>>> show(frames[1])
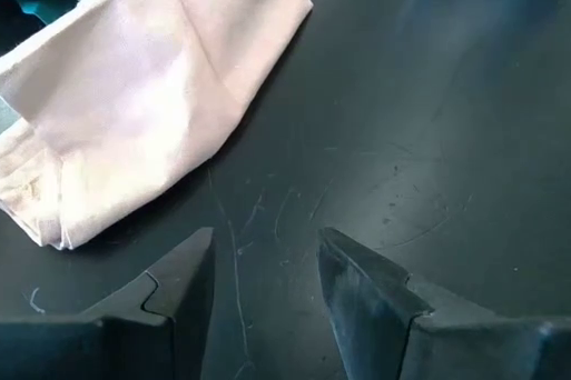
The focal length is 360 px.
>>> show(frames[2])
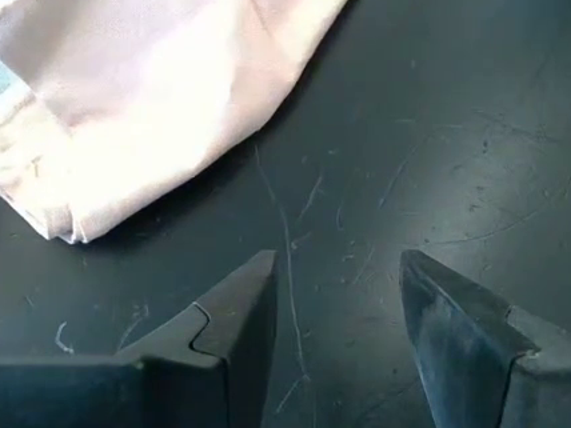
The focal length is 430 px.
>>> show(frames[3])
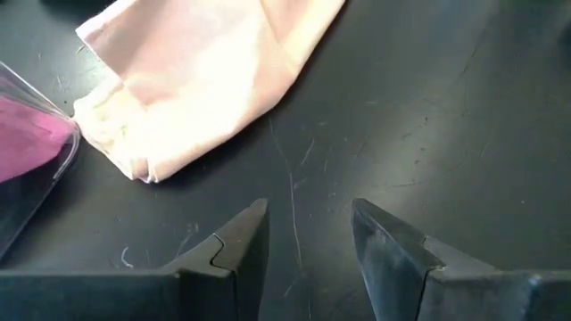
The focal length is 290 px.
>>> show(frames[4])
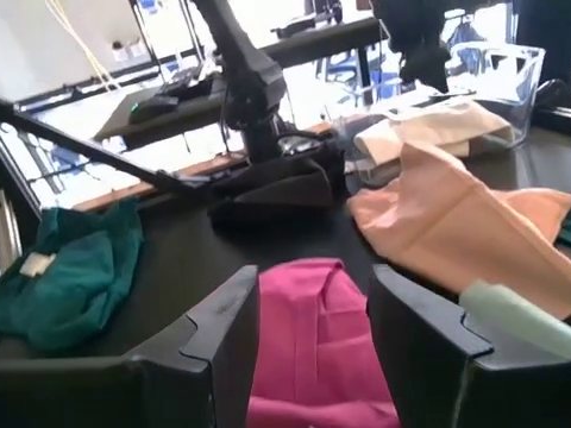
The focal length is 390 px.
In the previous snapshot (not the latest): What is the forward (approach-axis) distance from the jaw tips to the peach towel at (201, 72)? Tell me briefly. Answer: About 108 mm.
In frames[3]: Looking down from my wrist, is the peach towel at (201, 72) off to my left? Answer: yes
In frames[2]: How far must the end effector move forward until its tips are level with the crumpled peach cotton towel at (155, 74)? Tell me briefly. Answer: 107 mm.
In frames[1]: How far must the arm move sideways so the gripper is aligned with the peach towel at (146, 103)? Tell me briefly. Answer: 62 mm left, roughly.
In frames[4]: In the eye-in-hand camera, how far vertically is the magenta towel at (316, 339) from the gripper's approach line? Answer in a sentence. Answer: You need 96 mm down.
